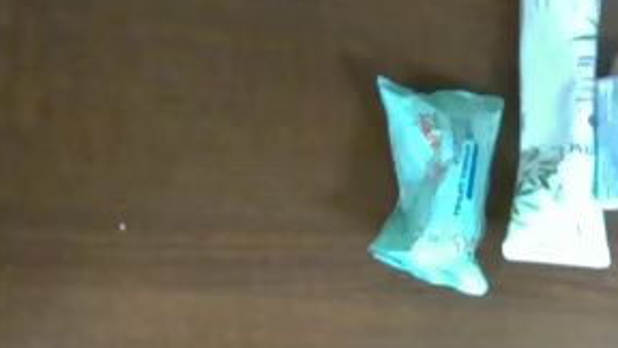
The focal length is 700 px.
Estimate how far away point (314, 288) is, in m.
0.425
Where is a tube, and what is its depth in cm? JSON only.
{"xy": [554, 237], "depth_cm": 40.3}
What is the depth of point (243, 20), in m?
0.424
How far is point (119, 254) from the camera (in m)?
0.409
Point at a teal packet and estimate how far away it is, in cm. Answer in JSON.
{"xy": [445, 123], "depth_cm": 39.0}
